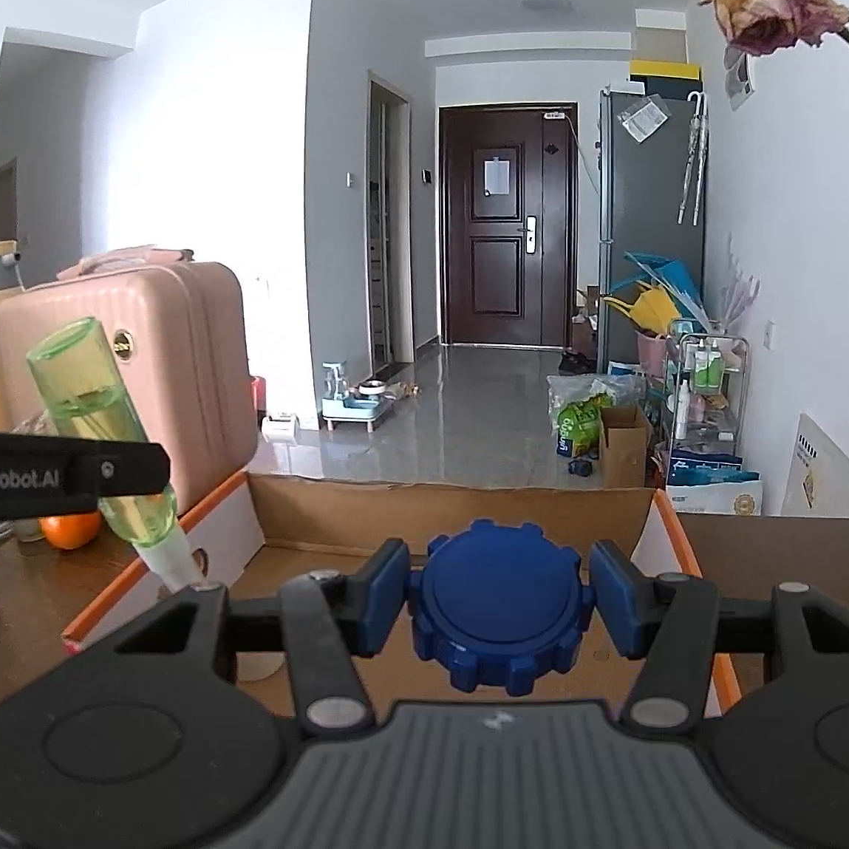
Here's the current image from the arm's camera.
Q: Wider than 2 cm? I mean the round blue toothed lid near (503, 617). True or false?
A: True.
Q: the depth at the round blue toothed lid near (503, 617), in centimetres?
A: 11.2 cm.
